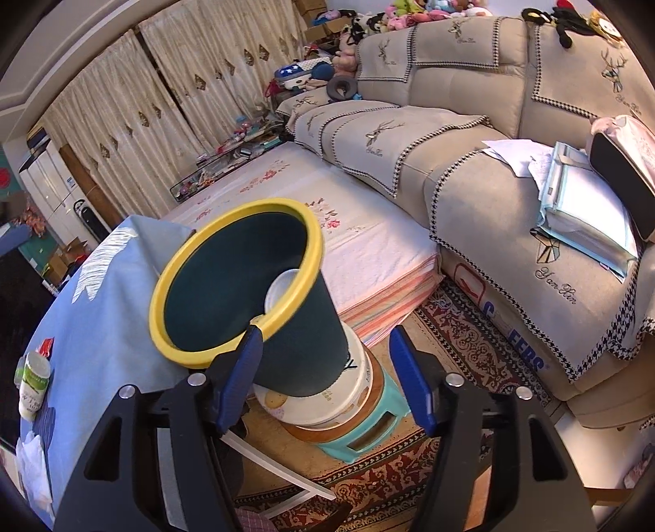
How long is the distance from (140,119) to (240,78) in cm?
113.1

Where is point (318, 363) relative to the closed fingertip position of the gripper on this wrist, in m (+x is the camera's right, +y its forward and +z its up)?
(-0.010, 0.176, -0.085)

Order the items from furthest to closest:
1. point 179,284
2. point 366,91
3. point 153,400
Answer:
point 366,91 → point 179,284 → point 153,400

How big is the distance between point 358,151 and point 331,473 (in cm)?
118.3

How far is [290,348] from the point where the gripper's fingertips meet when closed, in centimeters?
12.4

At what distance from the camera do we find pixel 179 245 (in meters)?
0.454

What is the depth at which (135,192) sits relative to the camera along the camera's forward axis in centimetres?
208.4

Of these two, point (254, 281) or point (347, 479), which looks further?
point (347, 479)

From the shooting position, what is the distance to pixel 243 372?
84 millimetres

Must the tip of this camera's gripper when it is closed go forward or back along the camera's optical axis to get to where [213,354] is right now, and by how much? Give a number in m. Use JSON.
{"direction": "forward", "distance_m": 0.051}

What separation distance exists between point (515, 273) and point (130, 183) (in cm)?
311.8

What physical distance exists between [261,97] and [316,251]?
8.818 feet

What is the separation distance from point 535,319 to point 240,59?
2.905 meters

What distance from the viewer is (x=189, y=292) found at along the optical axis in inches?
12.64

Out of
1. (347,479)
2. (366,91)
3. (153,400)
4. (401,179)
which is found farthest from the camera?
(366,91)

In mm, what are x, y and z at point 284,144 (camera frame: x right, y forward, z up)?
(-378, 2129, 1152)

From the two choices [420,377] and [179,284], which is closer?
[420,377]

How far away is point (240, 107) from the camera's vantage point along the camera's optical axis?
219.6 centimetres

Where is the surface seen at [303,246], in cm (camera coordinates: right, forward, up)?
(-2.7, 31.4, 2.6)

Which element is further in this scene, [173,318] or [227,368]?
[173,318]

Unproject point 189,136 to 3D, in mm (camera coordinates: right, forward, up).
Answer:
(-1455, 2152, 1406)

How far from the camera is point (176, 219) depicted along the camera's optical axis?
187.2 centimetres

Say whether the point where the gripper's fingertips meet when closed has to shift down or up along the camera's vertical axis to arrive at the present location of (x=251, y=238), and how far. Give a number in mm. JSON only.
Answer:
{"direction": "up", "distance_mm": 79}

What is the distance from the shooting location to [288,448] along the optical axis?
0.661m

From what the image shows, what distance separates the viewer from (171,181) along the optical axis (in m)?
2.246

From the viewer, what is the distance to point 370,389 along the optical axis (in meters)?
0.416

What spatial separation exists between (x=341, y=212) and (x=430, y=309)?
0.547m
